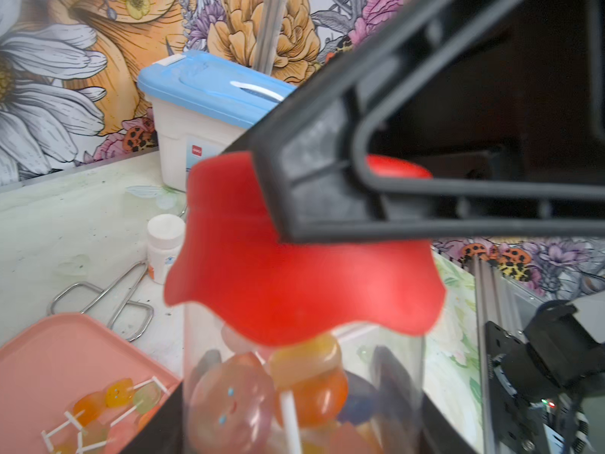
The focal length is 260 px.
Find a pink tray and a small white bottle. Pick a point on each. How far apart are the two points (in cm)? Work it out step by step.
Pink tray: pixel (7, 401), depth ~ 21.9 cm
Small white bottle: pixel (166, 226), depth ~ 30.7 cm
Difference across the image ~ 16.7 cm
Depth difference = 30.7 - 21.9 = 8.8 cm
Distance = sqrt(difference across the image**2 + depth difference**2) = sqrt(16.7**2 + 8.8**2) = 18.9 cm
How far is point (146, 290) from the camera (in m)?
0.328
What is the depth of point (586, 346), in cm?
29.5
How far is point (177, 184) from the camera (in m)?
0.468
